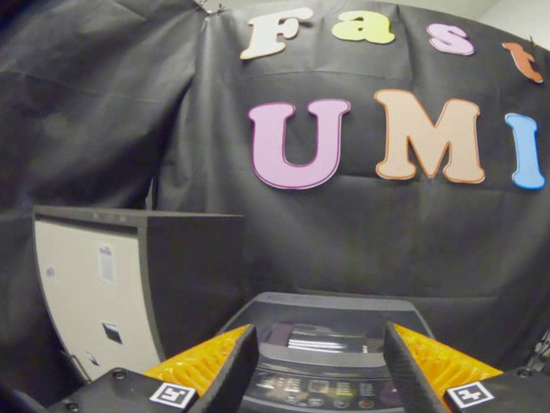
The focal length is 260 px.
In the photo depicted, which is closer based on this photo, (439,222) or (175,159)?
(439,222)

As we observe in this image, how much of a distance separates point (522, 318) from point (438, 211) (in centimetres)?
53.9

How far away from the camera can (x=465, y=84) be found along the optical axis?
58.1 cm

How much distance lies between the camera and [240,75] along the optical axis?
791mm

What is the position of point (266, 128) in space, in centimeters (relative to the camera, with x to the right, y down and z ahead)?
(-3.3, -26.1, 74.4)

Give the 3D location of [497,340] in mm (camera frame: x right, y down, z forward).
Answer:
(689, 496, 506)

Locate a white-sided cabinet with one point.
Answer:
[93, 303]

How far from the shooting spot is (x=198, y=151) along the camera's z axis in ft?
2.558

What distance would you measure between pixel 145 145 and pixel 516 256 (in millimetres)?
1158

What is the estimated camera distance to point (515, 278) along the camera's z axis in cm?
50.8

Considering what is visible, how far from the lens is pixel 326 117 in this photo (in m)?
0.682

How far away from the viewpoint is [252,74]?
777mm

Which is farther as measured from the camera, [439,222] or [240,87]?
[240,87]

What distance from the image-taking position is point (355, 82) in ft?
2.207

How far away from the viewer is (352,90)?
0.673 metres

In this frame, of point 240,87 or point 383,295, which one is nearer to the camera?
point 383,295

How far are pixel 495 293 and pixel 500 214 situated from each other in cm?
27.6

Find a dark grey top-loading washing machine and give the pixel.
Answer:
[323,408]

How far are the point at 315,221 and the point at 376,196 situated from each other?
7.16 inches
